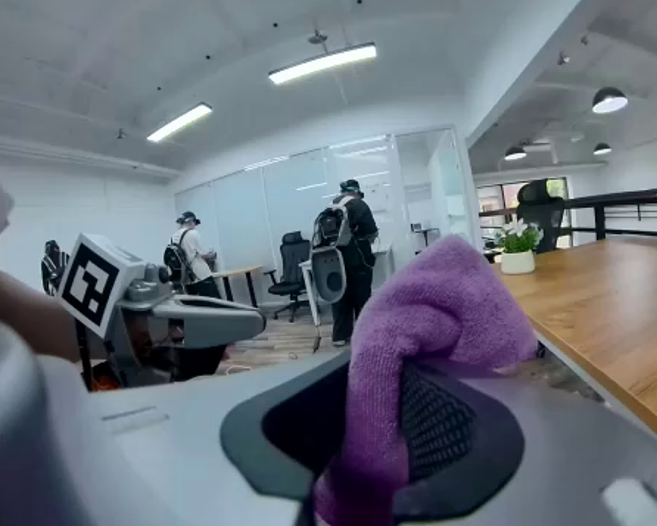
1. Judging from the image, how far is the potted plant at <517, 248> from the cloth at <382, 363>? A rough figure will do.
approximately 0.8 m
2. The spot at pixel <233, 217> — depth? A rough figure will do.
approximately 3.8 m
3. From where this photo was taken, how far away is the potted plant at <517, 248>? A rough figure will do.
approximately 0.6 m
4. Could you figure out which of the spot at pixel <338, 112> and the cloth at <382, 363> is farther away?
the spot at pixel <338, 112>
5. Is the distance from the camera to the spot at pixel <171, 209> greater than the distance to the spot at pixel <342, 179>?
yes
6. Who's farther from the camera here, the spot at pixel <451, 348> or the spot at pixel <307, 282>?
the spot at pixel <307, 282>
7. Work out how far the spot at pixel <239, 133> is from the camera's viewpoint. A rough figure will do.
approximately 3.5 m
